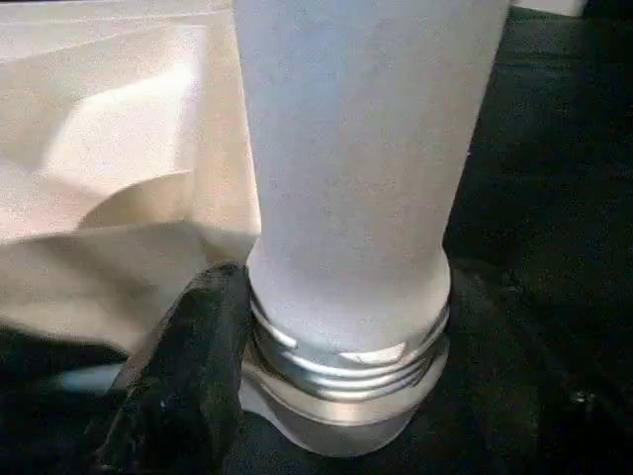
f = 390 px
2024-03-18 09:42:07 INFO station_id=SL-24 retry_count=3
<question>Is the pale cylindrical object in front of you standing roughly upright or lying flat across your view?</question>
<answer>It is roughly upright in your view, running from the top of the image towards the bottom.</answer>
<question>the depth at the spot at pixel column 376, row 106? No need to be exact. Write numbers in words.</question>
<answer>Sixty-one millimetres.</answer>
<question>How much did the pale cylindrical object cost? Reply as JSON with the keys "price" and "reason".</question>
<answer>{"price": null, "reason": "I can't tell the price from the photo."}</answer>
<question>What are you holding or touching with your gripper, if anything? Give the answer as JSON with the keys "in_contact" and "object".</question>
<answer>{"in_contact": true, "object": "a pale cylindrical object with a ridged, shiny band near its lower end"}</answer>
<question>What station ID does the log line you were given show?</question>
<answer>Station ID SL-24</answer>
